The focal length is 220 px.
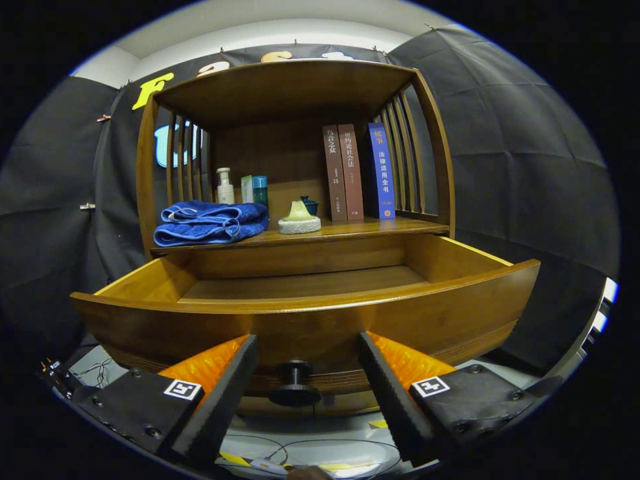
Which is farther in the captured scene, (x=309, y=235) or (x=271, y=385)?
(x=309, y=235)

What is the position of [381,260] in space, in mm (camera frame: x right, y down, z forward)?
(135, 50, 463)

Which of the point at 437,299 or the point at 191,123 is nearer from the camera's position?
the point at 437,299

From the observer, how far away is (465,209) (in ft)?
2.524

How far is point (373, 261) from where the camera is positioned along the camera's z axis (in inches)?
18.17

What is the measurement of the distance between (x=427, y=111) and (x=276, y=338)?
0.449 metres

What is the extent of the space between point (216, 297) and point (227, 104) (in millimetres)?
513

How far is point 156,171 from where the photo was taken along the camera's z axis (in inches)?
32.02

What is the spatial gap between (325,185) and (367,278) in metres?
0.369

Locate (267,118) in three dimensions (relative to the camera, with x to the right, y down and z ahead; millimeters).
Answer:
(-150, -426, 551)

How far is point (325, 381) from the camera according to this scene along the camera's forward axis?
130 millimetres

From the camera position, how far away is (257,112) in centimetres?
49.5

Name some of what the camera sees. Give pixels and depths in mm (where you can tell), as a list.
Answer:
- folded blue towel [210, 223]: 314 mm
- white pump bottle [225, 187]: 522 mm
- countertop [355, 230]: 353 mm
- small dark bowl [309, 205]
- wooden drawer [302, 313]: 122 mm

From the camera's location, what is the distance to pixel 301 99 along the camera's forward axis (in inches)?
17.53

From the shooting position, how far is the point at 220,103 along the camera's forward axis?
38.7cm

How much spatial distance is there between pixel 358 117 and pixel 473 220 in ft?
2.076

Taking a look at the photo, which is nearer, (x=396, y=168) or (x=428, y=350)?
(x=428, y=350)

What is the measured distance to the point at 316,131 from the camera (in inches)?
24.04
